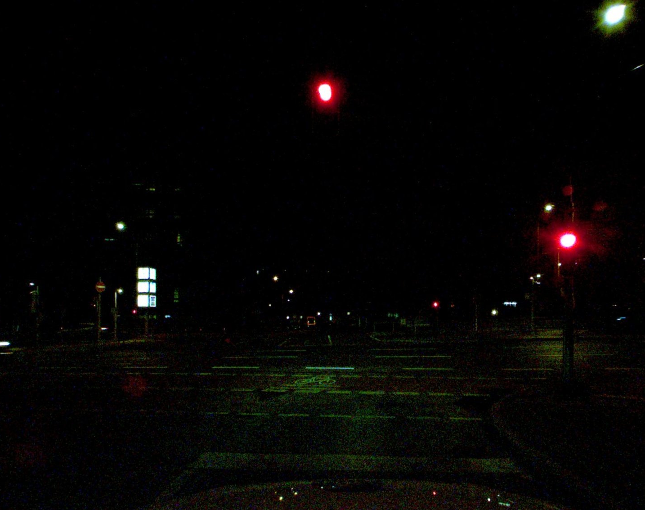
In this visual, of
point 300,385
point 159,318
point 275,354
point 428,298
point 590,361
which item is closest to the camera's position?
point 300,385

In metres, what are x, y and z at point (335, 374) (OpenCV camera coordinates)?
(0.33, 3.18, 11.49)

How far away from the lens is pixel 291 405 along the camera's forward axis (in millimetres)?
7516

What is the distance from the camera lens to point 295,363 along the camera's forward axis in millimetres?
14528

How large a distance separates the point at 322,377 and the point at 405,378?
2105mm

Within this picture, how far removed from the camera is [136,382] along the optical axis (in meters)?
10.3

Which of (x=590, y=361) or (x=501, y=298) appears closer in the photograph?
(x=590, y=361)

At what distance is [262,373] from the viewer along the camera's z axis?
12.0 metres

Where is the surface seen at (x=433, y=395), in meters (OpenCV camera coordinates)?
(2.19, 2.74, 8.34)

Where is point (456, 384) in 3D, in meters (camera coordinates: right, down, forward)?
(3.11, 2.95, 9.79)

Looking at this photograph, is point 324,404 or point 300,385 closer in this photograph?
point 324,404

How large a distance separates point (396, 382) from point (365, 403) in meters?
2.60

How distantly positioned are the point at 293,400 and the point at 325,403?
654 millimetres

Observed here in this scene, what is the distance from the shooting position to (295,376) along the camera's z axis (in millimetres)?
11109

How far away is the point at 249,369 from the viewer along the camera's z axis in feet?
42.4

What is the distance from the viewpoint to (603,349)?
1706cm

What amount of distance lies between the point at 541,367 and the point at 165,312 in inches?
2196

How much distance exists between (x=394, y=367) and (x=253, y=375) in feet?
14.4

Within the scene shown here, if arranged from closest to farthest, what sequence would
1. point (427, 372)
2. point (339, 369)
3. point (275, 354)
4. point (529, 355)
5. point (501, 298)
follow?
point (427, 372) → point (339, 369) → point (529, 355) → point (275, 354) → point (501, 298)

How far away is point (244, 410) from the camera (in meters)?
7.04

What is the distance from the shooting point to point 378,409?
23.2ft

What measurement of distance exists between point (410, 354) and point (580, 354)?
630 centimetres

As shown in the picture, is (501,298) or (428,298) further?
(501,298)
